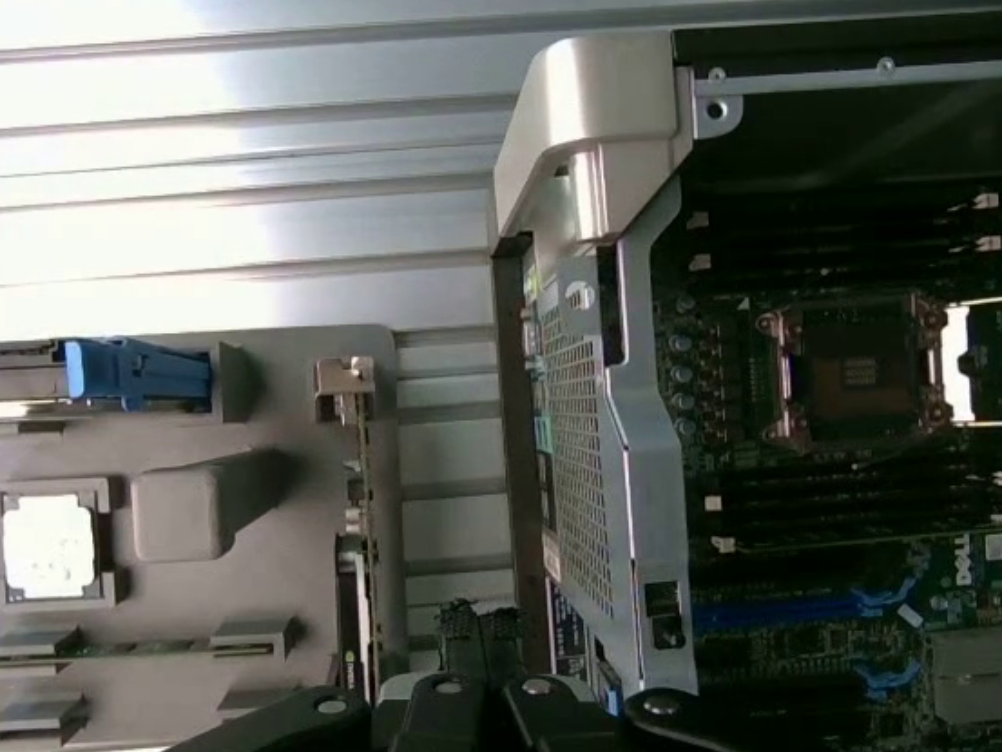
**Which side of the image should the CPU socket move toward to become horizontally centred?**
Left

**Fingers open to 16 centimeters. Is the CPU socket narrow enough for them? (Y/N)**
Y

**Answer farther or closer: relative to the camera, which way must the CPU socket move to reach the grey block located at (192,508)?**
Closer

**In the wrist camera image, does the CPU socket need to be moved right or left to be at the grey block located at (192,508)?**
Left

**To get the grey block located at (192,508) onto the CPU socket, is the required image direction down or up?**
Up

